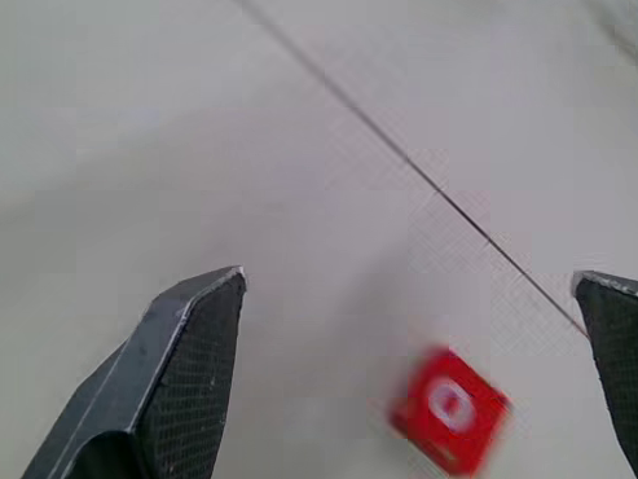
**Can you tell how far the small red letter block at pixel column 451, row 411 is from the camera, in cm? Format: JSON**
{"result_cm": 14.6}

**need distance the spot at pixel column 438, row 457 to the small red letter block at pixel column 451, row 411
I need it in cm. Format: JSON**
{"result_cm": 1.3}

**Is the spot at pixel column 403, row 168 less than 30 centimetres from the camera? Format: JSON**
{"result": true}

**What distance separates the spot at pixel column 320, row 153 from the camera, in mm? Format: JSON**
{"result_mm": 188}

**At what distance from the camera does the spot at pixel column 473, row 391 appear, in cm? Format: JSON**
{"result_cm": 15.1}

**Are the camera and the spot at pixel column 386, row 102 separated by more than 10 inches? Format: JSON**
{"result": false}

